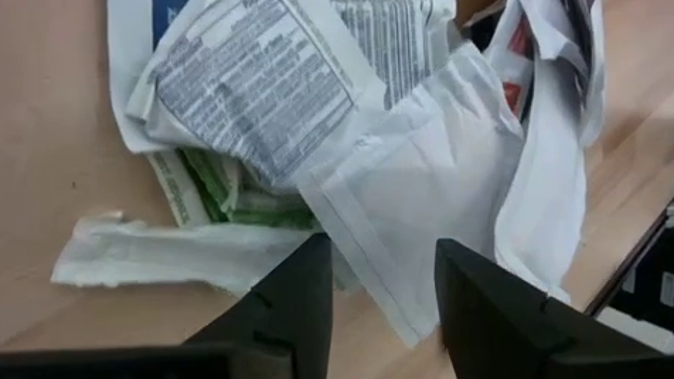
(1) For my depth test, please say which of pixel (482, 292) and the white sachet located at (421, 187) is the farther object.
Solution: The white sachet located at (421, 187)
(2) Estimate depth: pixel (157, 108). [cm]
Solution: Around 8 centimetres
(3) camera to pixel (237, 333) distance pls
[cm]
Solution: Around 6 centimetres
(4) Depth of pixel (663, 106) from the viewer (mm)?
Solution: Around 303 millimetres
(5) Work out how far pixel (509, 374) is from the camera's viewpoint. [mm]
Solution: Around 70 millimetres
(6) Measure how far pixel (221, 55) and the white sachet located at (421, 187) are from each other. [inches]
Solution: Around 2 inches
